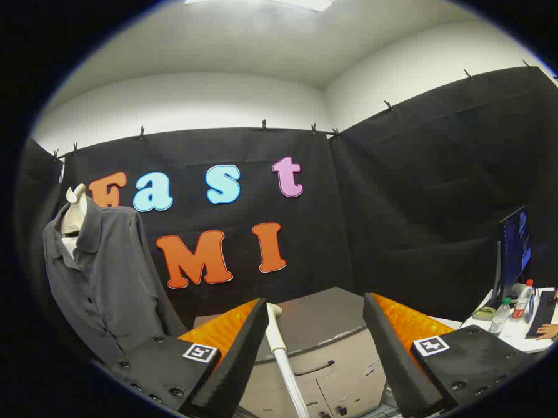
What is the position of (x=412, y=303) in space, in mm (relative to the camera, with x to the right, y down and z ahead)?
(763, 659, 871)

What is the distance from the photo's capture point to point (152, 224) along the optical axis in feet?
2.915

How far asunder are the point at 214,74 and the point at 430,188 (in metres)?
2.387

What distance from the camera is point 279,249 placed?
1194mm

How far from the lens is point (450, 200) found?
0.711 meters

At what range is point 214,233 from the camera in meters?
1.027

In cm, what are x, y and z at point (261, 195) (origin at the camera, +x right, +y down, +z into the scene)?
(-10.6, -9.2, 120.5)

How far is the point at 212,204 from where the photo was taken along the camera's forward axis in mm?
1068

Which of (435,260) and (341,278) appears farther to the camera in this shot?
(341,278)

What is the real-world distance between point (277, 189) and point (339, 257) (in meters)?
0.674

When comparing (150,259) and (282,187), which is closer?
(150,259)

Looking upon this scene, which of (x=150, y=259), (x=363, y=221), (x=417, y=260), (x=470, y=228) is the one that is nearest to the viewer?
(x=150, y=259)

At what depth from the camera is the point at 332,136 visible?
4.808 feet

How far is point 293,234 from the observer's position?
4.097ft

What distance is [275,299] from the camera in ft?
3.612

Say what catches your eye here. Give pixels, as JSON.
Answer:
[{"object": "dark monitor", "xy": [513, 249]}, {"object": "quilted orange cloth", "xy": [408, 321]}, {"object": "dark grey button-front shirt", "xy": [101, 277]}, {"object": "garment steamer", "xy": [282, 358]}, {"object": "white tabletop", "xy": [511, 334]}, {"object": "pale mannequin form", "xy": [74, 209]}]

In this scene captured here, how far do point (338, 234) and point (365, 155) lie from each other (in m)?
0.656

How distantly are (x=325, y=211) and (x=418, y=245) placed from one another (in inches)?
26.24
